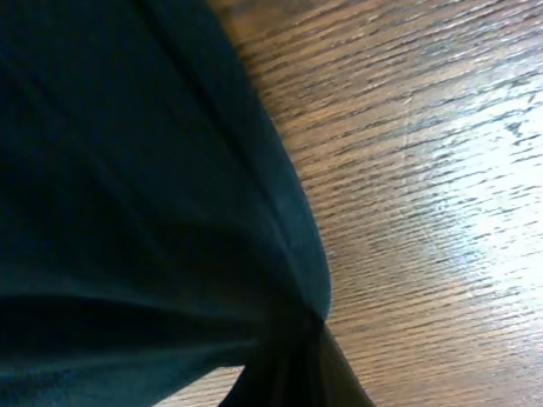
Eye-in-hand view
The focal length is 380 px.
Q: Depth check: which is nearer the camera, pixel (x=108, y=338) or pixel (x=308, y=200)? Answer in a sentence.
A: Of pixel (x=108, y=338) and pixel (x=308, y=200), the shallower in depth is pixel (x=308, y=200).
Q: If you measured straight from pixel (x=113, y=365) to pixel (x=308, y=200) with a ruler, what would you get, in centimeters? Answer in a sentence.
A: Pixel (x=113, y=365) and pixel (x=308, y=200) are 7.4cm apart.
Q: Need depth of pixel (x=8, y=373) from the camera. In centimeters, please. Answer in a sentence.
A: The z-distance from the camera to pixel (x=8, y=373) is 11.1cm.
Q: Could you estimate how far pixel (x=113, y=365) is from the camera, in centimeters? Answer in a sentence.
A: The range from the camera to pixel (x=113, y=365) is 10.8cm.
Q: Estimate depth: pixel (x=72, y=134). In centimeters, please. Answer in a sentence.
A: Pixel (x=72, y=134) has a depth from the camera of 7.5cm.
Q: Is the gap between the camera and pixel (x=91, y=314) smaller than 20cm? Reply YES or NO.
A: YES.
